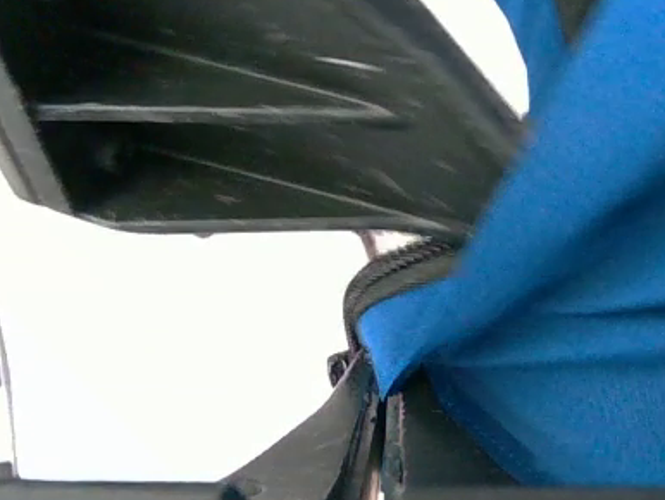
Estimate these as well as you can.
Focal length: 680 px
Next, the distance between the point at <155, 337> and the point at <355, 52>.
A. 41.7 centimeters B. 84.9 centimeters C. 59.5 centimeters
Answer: A. 41.7 centimeters
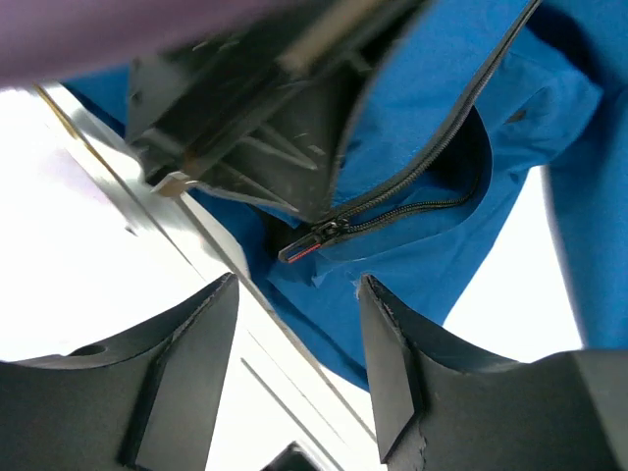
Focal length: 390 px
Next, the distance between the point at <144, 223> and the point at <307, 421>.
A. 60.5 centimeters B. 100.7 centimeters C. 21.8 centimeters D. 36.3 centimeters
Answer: C. 21.8 centimeters
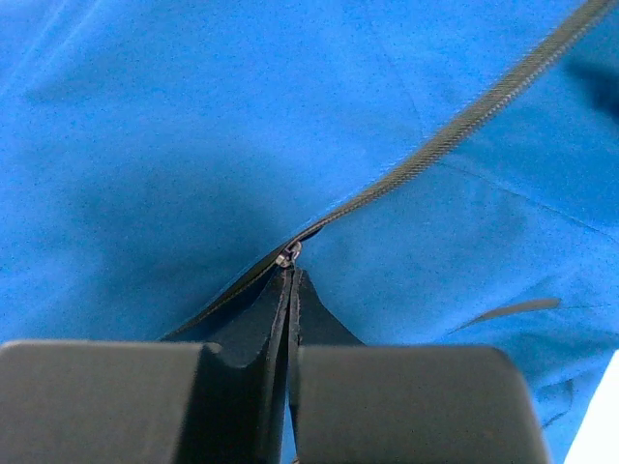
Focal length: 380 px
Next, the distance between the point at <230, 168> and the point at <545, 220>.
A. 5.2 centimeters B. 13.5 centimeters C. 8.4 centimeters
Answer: B. 13.5 centimeters
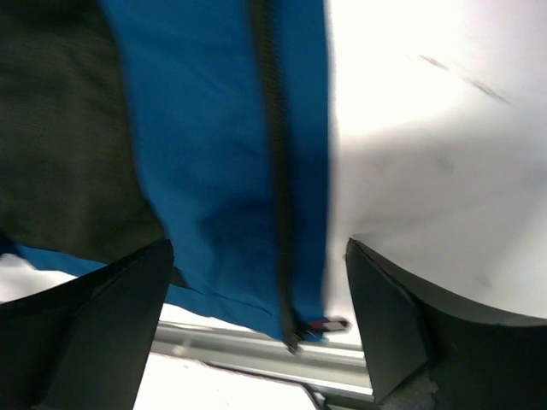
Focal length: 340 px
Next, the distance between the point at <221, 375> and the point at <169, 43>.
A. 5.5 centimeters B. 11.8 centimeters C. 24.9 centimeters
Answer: C. 24.9 centimeters
